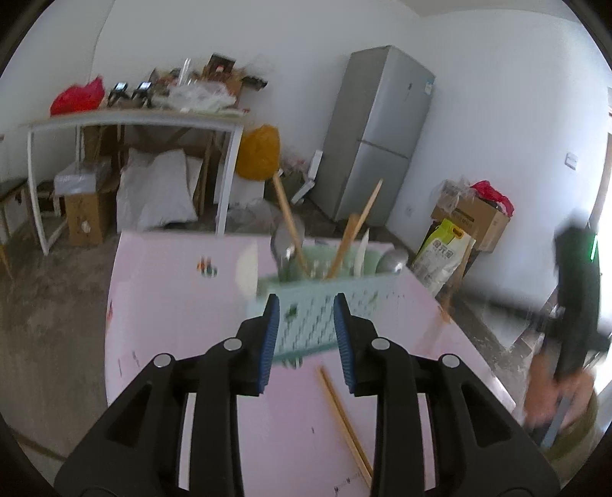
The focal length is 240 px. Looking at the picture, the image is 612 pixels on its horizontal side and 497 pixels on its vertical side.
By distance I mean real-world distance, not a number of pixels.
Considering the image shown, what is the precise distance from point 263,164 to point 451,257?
4.511 feet

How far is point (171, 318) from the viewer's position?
0.278m

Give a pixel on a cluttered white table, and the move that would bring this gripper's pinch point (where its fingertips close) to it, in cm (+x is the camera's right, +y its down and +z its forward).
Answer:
(134, 117), offset (-62.8, -49.0, 45.4)

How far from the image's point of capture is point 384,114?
5.210ft

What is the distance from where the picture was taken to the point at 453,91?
1.445 meters

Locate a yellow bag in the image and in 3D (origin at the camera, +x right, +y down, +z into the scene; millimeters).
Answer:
[258, 153], at (-346, -632, 1546)

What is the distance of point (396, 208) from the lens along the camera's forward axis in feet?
7.162

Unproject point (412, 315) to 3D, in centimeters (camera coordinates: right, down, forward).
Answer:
(22.0, 15.0, 44.1)

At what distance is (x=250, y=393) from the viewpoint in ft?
0.210

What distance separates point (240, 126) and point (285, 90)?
4.441ft

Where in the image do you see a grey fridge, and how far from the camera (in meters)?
(378,134), 1.671 meters

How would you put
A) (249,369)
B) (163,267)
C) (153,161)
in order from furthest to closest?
(153,161) > (163,267) > (249,369)

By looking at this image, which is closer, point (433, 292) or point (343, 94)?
point (433, 292)

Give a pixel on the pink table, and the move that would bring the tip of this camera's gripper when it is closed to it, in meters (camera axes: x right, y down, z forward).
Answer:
(183,325), offset (-0.170, 0.078, 0.147)

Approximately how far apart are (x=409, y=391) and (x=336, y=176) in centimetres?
199.4

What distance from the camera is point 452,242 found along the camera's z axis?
121.2 centimetres

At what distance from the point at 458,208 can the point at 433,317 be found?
3.719 ft

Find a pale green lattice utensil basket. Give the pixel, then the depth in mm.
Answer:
(321, 310), 249 mm

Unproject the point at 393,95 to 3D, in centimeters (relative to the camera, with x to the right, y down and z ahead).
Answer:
(67.9, -118.0, 151.0)

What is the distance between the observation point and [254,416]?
203 mm

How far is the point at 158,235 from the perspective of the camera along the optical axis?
0.427 m

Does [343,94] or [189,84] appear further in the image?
[343,94]
